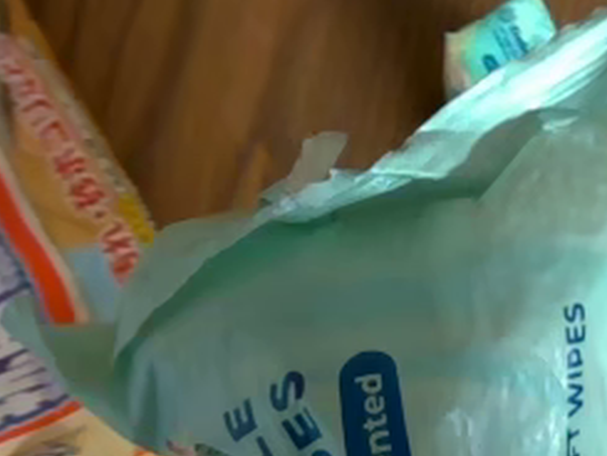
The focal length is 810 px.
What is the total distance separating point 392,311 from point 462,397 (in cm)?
1.1

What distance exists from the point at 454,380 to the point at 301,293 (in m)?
0.019

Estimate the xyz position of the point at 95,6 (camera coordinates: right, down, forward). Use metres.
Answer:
(-0.058, -0.063, 0.248)

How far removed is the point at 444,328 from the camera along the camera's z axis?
7.7 centimetres

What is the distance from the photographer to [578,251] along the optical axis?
8.0 centimetres

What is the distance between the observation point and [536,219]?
8.1cm

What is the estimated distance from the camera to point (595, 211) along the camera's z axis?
3.23 inches

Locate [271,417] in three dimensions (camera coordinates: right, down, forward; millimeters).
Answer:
(-3, 19, 83)

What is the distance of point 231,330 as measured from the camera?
89 mm

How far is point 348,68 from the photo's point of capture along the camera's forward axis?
243 mm

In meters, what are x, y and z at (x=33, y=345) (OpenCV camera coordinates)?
(-0.059, 0.027, 0.195)

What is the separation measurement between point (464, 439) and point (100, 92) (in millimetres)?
196

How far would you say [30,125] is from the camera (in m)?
0.208

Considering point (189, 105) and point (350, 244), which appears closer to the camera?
point (350, 244)

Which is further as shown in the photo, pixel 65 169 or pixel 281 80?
pixel 281 80

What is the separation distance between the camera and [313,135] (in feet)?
0.795

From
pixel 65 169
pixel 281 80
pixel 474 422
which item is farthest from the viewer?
pixel 281 80

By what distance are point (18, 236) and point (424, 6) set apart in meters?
0.130

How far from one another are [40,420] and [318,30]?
0.130 m

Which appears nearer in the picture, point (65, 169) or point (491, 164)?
point (491, 164)

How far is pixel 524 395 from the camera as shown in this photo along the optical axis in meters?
0.074

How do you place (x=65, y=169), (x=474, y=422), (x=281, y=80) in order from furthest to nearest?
(x=281, y=80) > (x=65, y=169) > (x=474, y=422)
